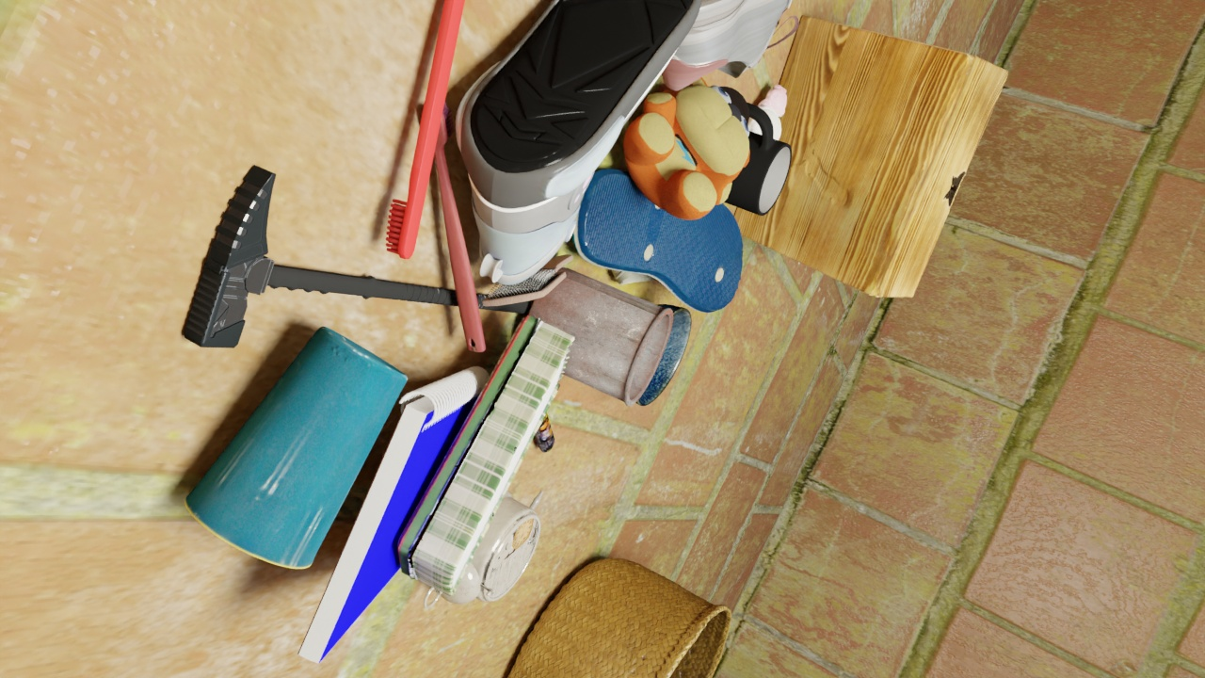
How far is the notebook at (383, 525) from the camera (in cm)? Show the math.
Edges: (452, 374), (318, 662)
Physical span across the line of sight: about 22.2 cm
Apparent span = sqrt((452 - 318)^2 + (662 - 374)^2) = 318 px
Focal length: about 860 px
Distance = focal length * physical span / apparent span = 860 * 22.2 / 318 = 60.0 cm
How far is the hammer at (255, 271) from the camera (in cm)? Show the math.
Edges: (191, 297), (456, 297)
Physical span across the line of sight: about 17.7 cm
Apparent span = 456 - 191 = 265 px
Distance = focal length * physical span / apparent span = 860 * 17.7 / 265 = 57.4 cm
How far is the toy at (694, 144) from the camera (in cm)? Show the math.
Edges: (690, 85), (690, 220)
Physical span across the line of sight: about 12.0 cm
Apparent span = 220 - 85 = 135 px
Distance = focal length * physical span / apparent span = 860 * 12.0 / 135 = 76.4 cm
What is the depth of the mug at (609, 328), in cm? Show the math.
Edges: (529, 309), (660, 361)
Physical span across the line of sight: about 12.4 cm
Apparent span = sqrt((660 - 529)^2 + (361 - 309)^2) = 141 px
Distance = focal length * physical span / apparent span = 860 * 12.4 / 141 = 75.6 cm
